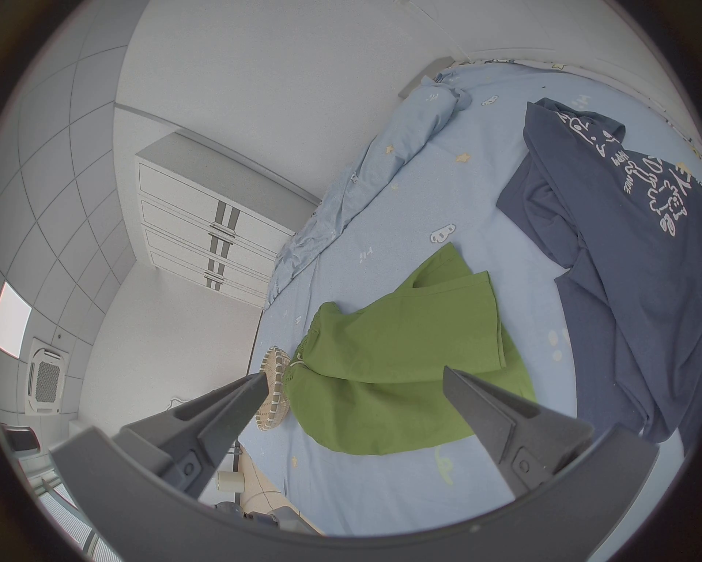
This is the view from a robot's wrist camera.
**Question:** Estimate how far from the lens the point at column 351, row 381 is. In centimeters, please. Leave out the unit.
**Answer:** 33.1

**Question:** does the camera sit more than 600 cm from the point at column 221, row 377
True or false?
**Answer:** False

**Question:** The point at column 214, row 406 and the point at column 448, row 349: which of them is farther from the lens?
**Answer:** point at column 448, row 349

**Question:** How much distance separates the camera from the point at column 359, row 119 in centimeters? Leave out the unit.
**Answer:** 115.2

**Question:** Hey, which is nearer the camera, the point at column 234, row 194 or the point at column 317, row 182?
**Answer:** point at column 234, row 194

**Question:** Say how far the point at column 234, row 194 is from the point at column 317, row 182. In centimeters, please. Leave out the unit.
**Answer:** 73.8

**Question:** Length of the straight line joining the point at column 359, row 119 and the point at column 221, row 377 in centimeters? Leave out the unit.
**Answer:** 362.0

